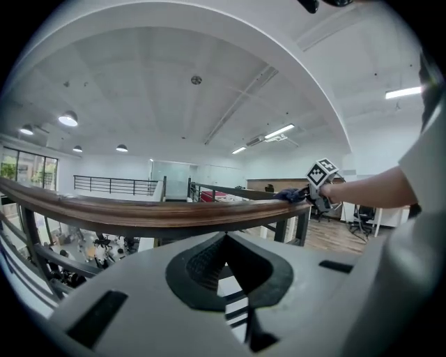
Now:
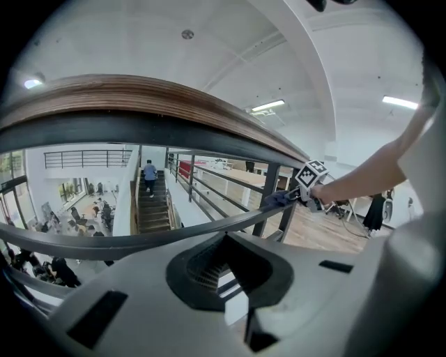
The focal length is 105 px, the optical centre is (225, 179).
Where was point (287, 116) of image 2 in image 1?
[300, 138]
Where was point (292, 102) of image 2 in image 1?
[301, 124]
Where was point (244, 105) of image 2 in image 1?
[257, 134]
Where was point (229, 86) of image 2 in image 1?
[241, 119]
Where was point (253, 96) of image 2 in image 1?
[264, 125]
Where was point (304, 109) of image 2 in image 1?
[314, 127]
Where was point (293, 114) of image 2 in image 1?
[305, 134]
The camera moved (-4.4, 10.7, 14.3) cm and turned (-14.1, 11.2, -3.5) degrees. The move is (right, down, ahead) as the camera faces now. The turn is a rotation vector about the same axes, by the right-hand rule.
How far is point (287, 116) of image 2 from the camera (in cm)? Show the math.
Match in image 1: (300, 138)
Lens distortion: too large to triangulate
Depth ≈ 368.9 cm
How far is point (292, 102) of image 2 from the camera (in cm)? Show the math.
Match in image 1: (301, 124)
Lens distortion: too large to triangulate
Depth ≈ 277.8 cm
